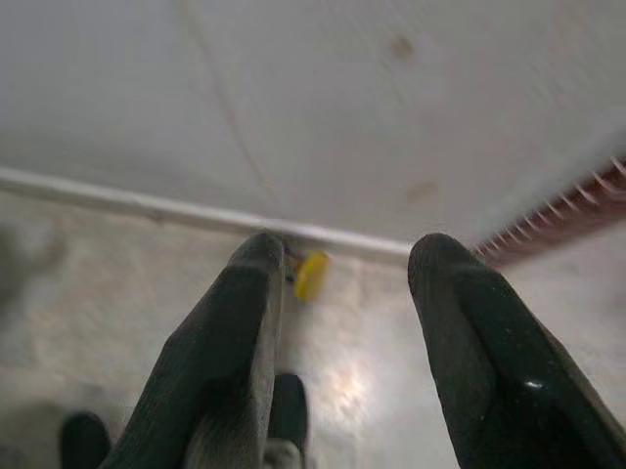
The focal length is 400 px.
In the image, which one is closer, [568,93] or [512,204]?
[568,93]

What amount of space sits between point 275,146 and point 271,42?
113 millimetres

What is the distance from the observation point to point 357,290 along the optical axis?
64.0 cm

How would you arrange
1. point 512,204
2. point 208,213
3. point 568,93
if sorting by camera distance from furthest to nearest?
point 208,213 → point 512,204 → point 568,93

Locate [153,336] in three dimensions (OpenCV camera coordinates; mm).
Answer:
(-247, 166, 611)

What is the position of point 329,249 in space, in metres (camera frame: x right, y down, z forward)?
(0.025, 0.031, 0.608)

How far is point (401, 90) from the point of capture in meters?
0.229

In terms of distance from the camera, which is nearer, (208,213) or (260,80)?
(260,80)

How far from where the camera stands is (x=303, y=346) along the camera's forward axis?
620 millimetres

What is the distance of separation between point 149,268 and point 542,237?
21.59 inches

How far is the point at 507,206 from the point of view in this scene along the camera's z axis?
0.331 meters

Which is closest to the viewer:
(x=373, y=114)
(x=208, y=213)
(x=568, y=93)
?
(x=568, y=93)

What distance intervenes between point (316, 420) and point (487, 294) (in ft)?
1.964

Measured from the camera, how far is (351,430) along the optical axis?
0.595 meters

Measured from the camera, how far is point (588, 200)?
0.276 meters

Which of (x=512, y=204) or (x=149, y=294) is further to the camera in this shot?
(x=149, y=294)

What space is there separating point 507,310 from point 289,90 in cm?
21.5

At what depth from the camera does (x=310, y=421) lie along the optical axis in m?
0.597

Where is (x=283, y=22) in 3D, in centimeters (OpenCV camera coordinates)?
(-1.5, -10.4, 19.9)

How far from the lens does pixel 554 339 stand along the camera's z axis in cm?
6.3

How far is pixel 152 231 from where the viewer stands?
64.5cm

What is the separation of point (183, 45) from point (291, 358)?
0.495m

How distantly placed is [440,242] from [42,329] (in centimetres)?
70.5
